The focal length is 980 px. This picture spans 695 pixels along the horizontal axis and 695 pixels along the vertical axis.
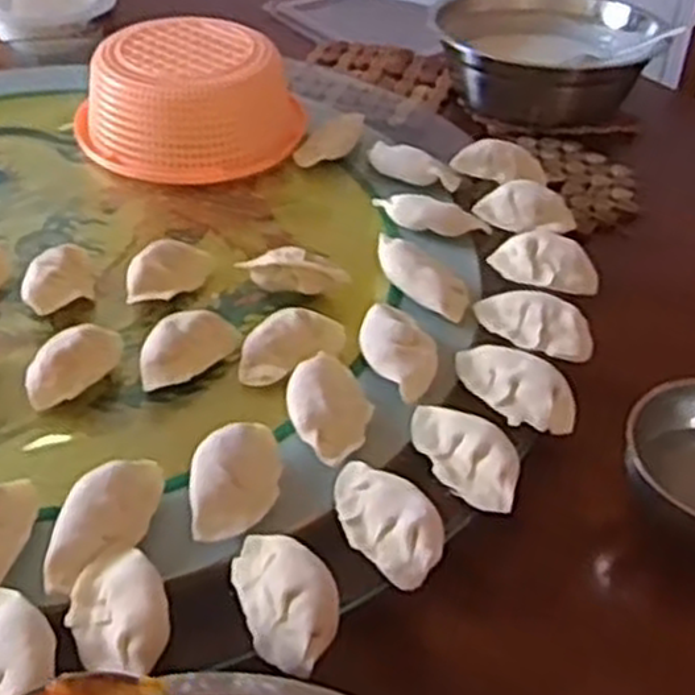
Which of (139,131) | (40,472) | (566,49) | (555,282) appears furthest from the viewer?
(566,49)

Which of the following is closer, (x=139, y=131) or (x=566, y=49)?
(x=139, y=131)

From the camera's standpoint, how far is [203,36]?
0.738 meters

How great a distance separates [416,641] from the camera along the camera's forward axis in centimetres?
51.7

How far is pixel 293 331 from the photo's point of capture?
1.829 feet

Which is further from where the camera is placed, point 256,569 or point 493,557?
point 493,557

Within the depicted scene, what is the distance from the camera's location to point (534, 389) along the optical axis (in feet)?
1.749

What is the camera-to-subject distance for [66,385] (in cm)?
51.7

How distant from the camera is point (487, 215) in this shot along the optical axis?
0.680 m

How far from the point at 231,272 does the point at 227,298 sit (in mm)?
23

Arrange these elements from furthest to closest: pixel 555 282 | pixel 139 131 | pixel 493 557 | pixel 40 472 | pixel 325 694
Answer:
pixel 139 131, pixel 555 282, pixel 493 557, pixel 40 472, pixel 325 694

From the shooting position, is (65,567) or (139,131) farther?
(139,131)

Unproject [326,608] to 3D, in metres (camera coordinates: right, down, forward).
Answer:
(-0.009, 0.112, 0.415)

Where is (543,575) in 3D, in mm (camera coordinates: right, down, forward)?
(108, 126, 538)

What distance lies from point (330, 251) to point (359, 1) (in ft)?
1.707

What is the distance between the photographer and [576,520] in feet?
1.816

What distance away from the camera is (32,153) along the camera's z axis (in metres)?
0.730

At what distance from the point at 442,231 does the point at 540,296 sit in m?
0.102

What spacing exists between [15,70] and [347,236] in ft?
1.339

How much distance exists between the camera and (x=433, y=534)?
0.451 metres

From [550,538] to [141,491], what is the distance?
0.233m

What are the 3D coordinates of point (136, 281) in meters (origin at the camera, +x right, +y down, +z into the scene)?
(-0.126, -0.039, 0.585)

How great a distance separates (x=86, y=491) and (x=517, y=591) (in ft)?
0.789
